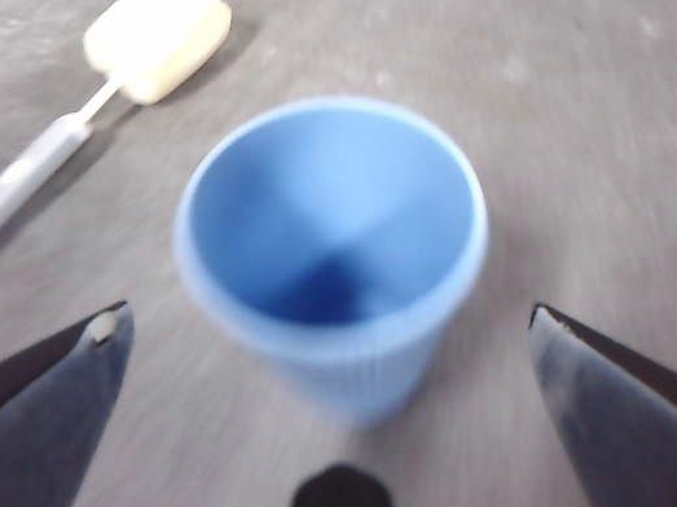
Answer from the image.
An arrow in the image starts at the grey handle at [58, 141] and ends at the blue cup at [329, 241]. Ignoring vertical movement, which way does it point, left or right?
Right.

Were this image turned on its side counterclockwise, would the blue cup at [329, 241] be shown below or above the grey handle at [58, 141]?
Above.

